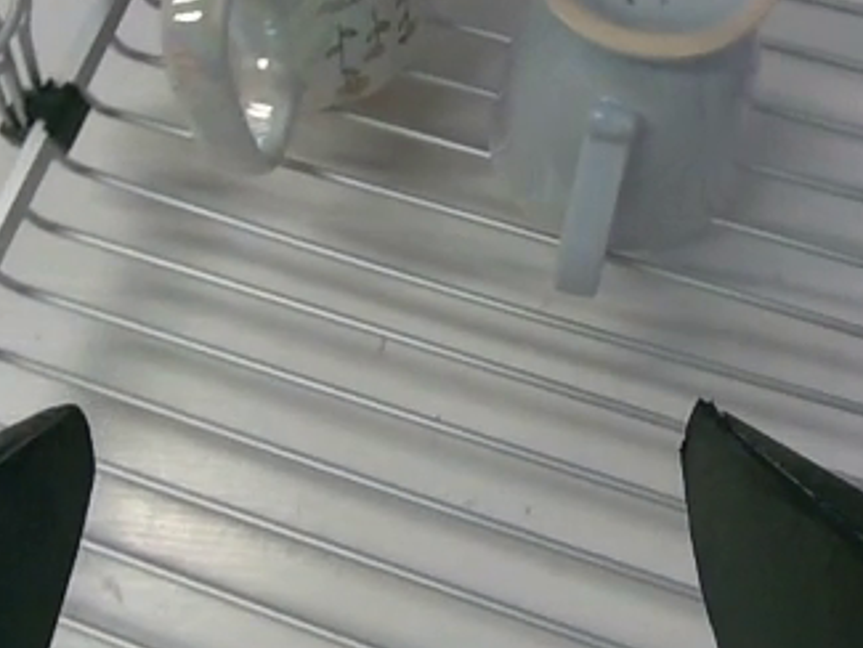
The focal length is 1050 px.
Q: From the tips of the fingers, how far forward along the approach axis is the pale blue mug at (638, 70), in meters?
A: roughly 0.14 m
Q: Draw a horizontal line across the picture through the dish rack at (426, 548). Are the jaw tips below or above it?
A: above
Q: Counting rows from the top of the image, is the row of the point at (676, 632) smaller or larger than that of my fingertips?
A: larger
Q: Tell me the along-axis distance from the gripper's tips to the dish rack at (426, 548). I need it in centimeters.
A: roughly 9 cm
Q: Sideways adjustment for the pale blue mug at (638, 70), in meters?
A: right 0.06 m
